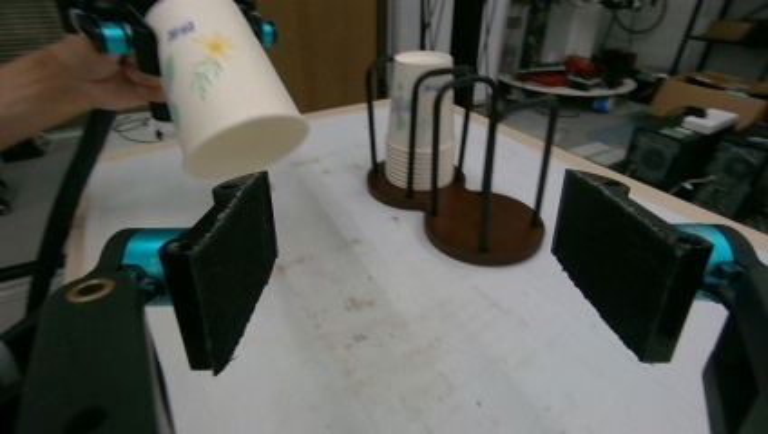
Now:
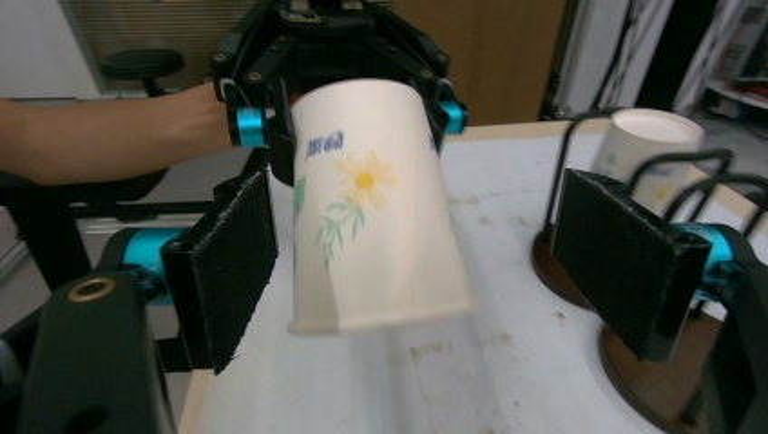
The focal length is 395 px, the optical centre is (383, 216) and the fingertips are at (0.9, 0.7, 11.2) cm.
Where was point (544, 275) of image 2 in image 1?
[378, 195]
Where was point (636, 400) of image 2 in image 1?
[454, 250]
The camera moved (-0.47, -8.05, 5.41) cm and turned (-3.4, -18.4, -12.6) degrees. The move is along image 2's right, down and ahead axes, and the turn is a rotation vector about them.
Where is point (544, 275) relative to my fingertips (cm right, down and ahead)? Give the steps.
Match in image 1: (378, 195)
Lens distortion: small
Corrected for the turn = (378, 195) rotated by (3.4, 18.4, 12.6) degrees = (516, 184)
Disparity in y = 184 − 275 = -91 px
Pixels from centre = 184 − 216 = -32 px
Depth = (focal length × move down − pixels from centre × move ahead) ÷ disparity = (395 × (-8.05) − (-32) × 5.41) ÷ (-91) = (-3179.75 − (-173.12)) ÷ (-91) = -3006.63 ÷ (-91) = 33.0 cm
Right of the camera = (x − centre x) × depth ÷ focal length = (544 − 383) × 33.0 ÷ 395 = 13.5 cm
Down from the camera = (y − centre y) × depth ÷ focal length = (275 − 216) × 33.0 ÷ 395 = 4.9 cm
Offset = (right, down, depth) − fingertips = (13.5, 4.9, 33.0) − (0.9, 0.7, 11.2) = (12.6, 4.2, 21.8) cm
Is that point where the fingertips would close? no
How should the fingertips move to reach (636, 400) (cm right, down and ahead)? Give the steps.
Match in image 1: (454, 250)
Lens distortion: small
Corrected for the turn = (454, 250) rotated by (3.4, 18.4, 12.6) degrees = (588, 260)
Disparity in y = 260 − 400 = -140 px
Pixels from centre = 260 − 216 = 44 px
Depth = (focal length × move down − pixels from centre × move ahead) ÷ disparity = (395 × (-8.05) − 44 × 5.41) ÷ (-140) = (-3179.75 − 238.04) ÷ (-140) = -3417.79 ÷ (-140) = 24.4 cm
Right of the camera ≈ 15.8 cm
Down from the camera ≈ 11.5 cm
Offset = (right, down, depth) − fingertips = (15.8, 11.5, 24.4) − (0.9, 0.7, 11.2) = (14.9, 10.8, 13.2) cm
Is that point where the fingertips would close? no
